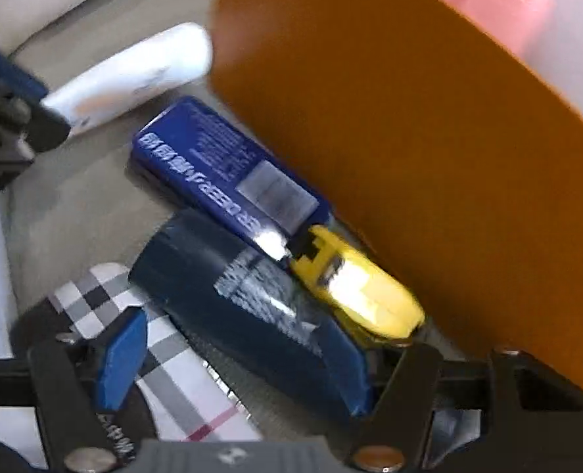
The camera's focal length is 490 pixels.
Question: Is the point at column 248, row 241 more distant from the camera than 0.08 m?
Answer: Yes

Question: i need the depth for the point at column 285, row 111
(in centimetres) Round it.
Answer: 20 cm

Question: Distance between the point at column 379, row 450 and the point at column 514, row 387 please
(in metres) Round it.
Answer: 0.03 m

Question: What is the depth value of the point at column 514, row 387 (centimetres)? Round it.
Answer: 8 cm

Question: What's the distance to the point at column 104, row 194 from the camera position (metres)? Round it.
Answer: 0.18 m

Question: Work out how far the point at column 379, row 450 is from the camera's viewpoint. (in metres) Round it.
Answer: 0.06 m

